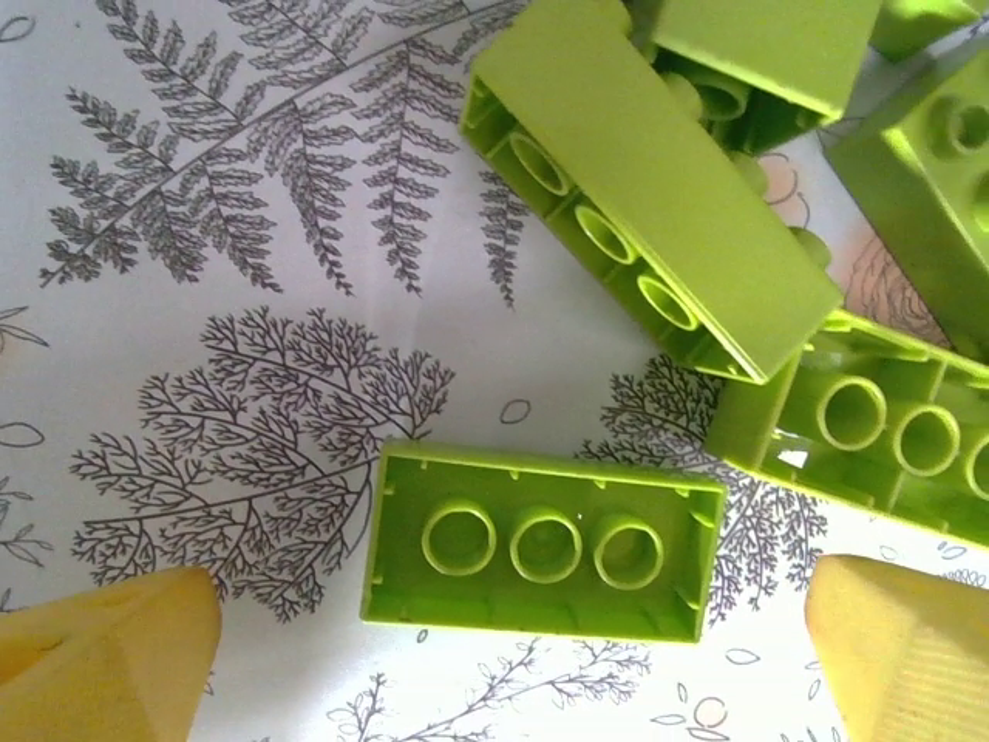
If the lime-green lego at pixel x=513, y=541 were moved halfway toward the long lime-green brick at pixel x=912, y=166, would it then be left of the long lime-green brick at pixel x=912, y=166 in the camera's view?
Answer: yes
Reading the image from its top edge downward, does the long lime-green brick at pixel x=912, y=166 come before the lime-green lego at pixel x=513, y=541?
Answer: yes
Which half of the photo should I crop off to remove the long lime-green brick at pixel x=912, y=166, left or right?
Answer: right
